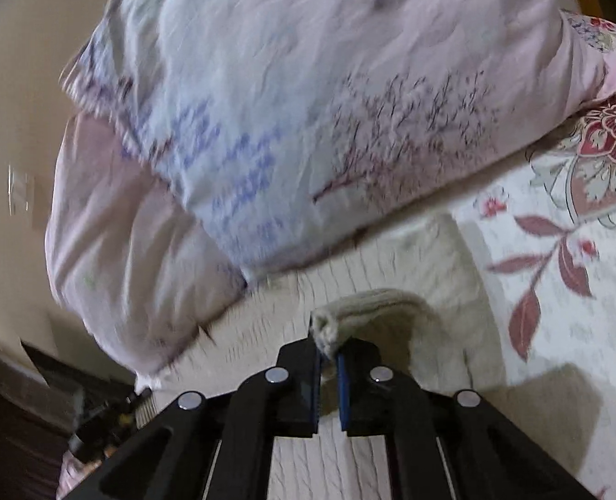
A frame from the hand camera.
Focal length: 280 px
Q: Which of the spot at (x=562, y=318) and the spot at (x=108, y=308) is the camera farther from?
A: The spot at (x=108, y=308).
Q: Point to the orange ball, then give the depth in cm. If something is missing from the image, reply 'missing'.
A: missing
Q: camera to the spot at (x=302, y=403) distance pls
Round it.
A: 7 centimetres.
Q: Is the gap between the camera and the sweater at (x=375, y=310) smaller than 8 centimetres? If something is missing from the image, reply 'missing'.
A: No.
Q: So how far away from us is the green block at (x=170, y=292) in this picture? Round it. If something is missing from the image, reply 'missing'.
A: missing
